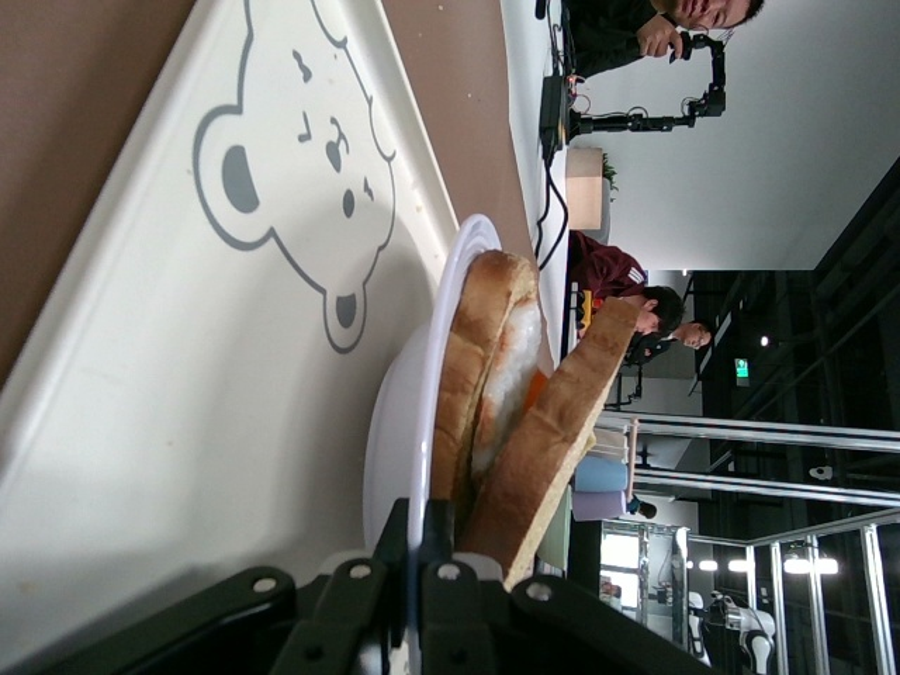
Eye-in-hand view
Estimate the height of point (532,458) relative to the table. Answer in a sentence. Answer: It's 0.073 m up.
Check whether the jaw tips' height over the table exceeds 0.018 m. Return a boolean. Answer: True.
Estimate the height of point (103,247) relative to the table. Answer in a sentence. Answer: It's 0.000 m up.
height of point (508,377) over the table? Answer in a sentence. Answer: Its height is 0.060 m.
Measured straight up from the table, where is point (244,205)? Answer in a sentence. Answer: It's 0.000 m up.
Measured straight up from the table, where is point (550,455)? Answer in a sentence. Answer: It's 0.079 m up.
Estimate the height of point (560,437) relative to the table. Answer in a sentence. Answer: It's 0.081 m up.
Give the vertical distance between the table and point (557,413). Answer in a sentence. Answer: Its height is 0.080 m.
